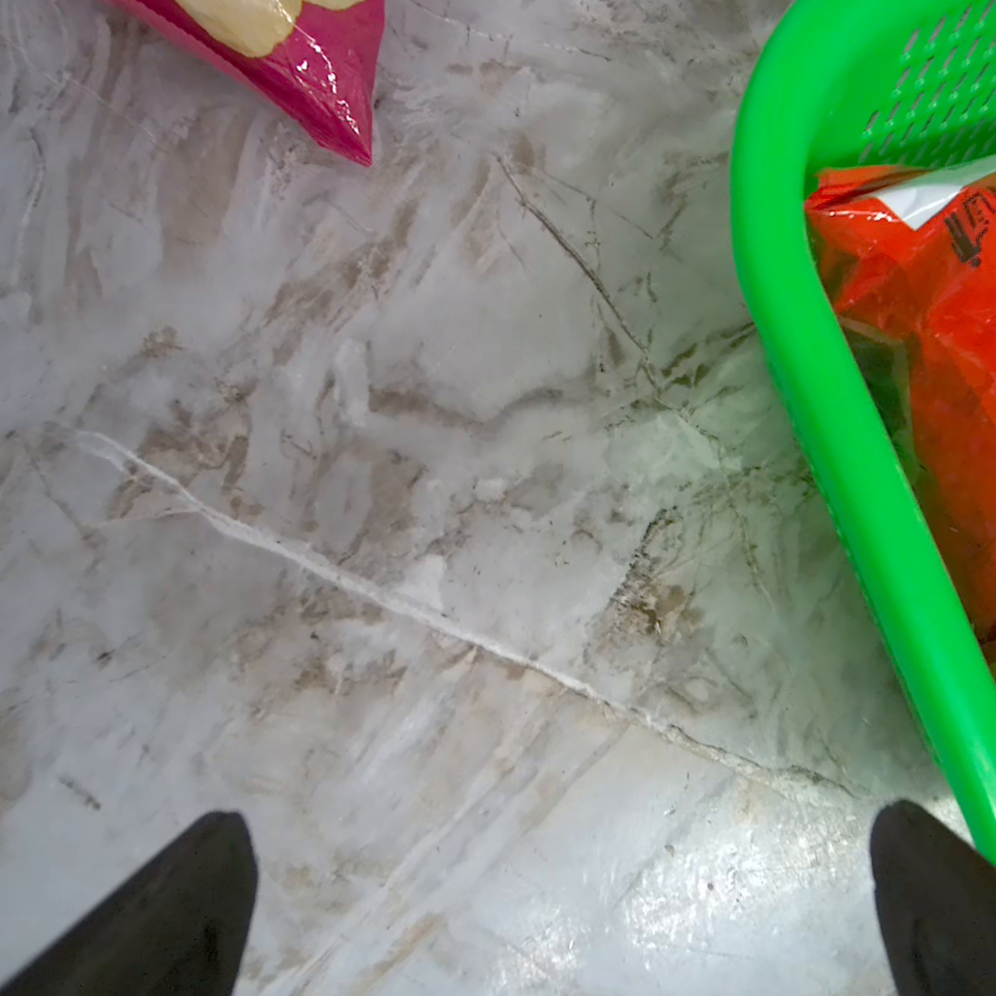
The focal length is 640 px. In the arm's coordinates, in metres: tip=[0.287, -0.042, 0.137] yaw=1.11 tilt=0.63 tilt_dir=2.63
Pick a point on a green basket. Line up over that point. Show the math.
Green basket: at (973, 22)
Where the gripper would land: (548, 693)
Gap right in the image ≈ 0.108 m
Gap up in the image ≈ 0.167 m
Image right, in the arm's axes = (cos(yaw), sin(yaw)) = (cos(1.11), sin(1.11)) = (0.445, 0.896)
Image up, in the arm's axes = (-sin(yaw), cos(yaw)) = (-0.896, 0.445)
Move = gap right × image right + gap up × image up = 0.108 × (0.445, 0.896) + 0.167 × (-0.896, 0.445) = (-0.102, 0.171) m
Goal = tip + move = (0.287, -0.042) + (-0.102, 0.171) = (0.185, 0.129) m
Distance to move = √((-0.102)² + 0.171²) = 0.199 m
Lined up already (within 0.02 m)? 0.199 ≥ 0.02, so no
